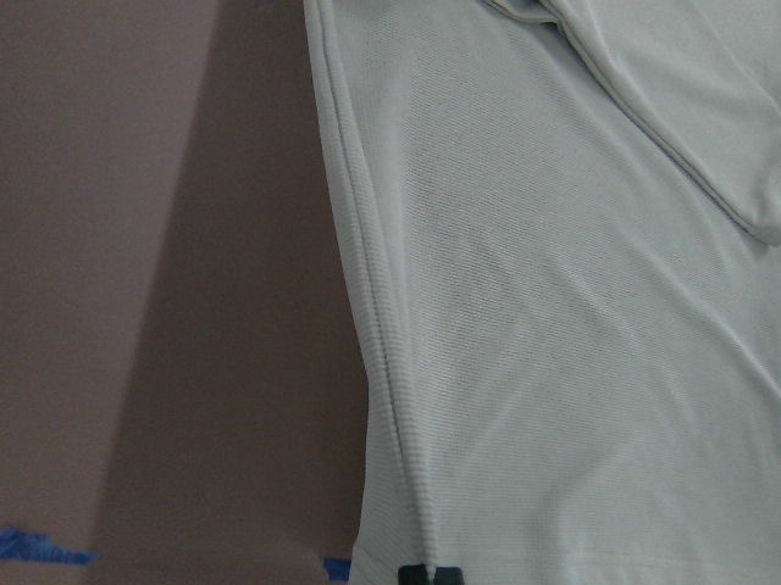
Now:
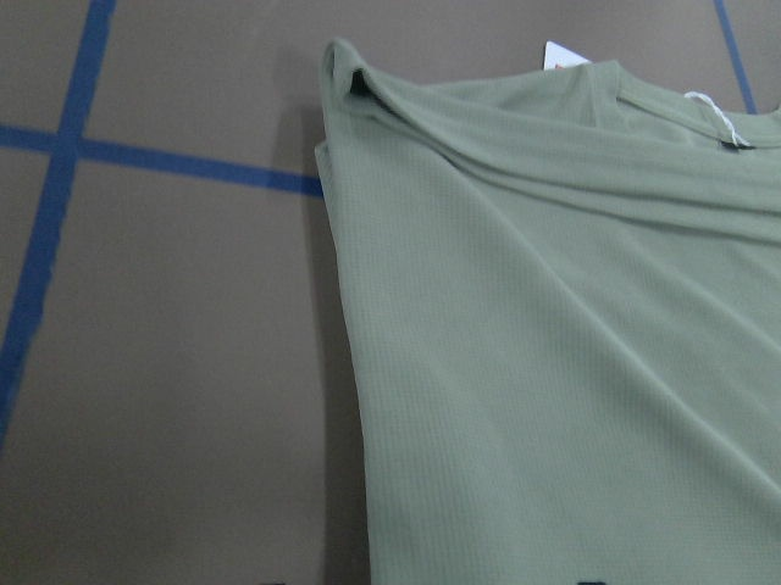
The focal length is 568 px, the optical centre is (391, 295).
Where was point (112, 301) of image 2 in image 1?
out of view
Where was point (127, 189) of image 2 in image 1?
out of view
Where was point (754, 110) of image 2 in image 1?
out of view
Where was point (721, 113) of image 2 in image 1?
out of view
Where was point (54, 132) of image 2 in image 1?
out of view
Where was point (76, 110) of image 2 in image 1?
out of view
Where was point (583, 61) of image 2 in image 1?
out of view
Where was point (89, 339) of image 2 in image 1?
out of view
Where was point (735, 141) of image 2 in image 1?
out of view
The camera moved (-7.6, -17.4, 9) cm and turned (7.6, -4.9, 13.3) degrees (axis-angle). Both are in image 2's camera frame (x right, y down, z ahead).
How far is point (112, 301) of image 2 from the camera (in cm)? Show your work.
Same point in image 1: out of view, so can't triangulate
Depth by eye ≈ 20.7 cm
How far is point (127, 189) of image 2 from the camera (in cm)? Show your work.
Same point in image 1: out of view, so can't triangulate
Depth by eye ≈ 22.3 cm
